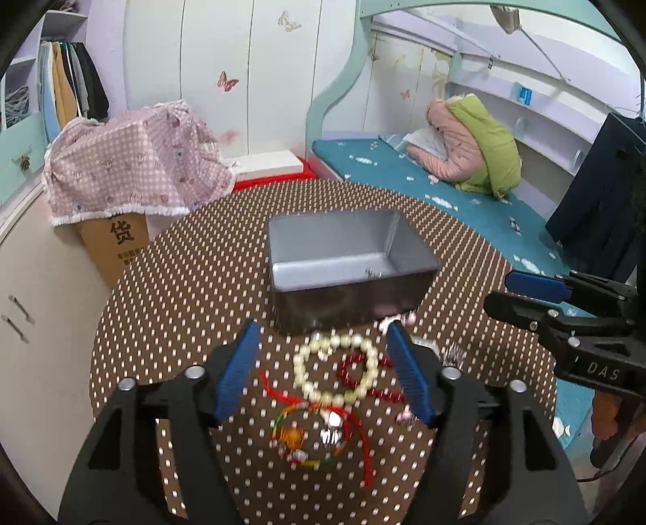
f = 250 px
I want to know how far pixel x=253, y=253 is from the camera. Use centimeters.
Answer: 29.3 centimeters
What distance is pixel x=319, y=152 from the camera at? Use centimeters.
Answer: 137.9 centimeters
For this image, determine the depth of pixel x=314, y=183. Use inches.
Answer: 17.4 inches
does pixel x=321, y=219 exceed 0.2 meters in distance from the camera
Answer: yes
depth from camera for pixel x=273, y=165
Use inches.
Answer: 50.0 inches
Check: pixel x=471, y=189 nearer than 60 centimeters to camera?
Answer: no
